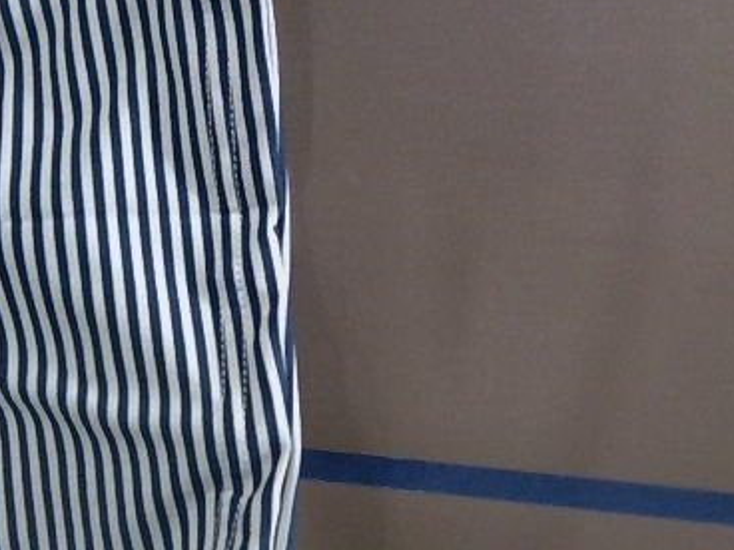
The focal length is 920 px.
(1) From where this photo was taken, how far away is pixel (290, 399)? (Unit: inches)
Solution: 11.1 inches.
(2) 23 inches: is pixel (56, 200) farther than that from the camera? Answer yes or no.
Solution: No.
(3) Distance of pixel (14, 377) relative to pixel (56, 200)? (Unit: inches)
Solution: 2.3 inches.
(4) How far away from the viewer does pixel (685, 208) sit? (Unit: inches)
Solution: 11.1 inches.
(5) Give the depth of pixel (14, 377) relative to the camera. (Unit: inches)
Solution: 11.3 inches.
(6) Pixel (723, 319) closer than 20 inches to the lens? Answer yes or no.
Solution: Yes.
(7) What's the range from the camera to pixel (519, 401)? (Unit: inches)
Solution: 11.1 inches.
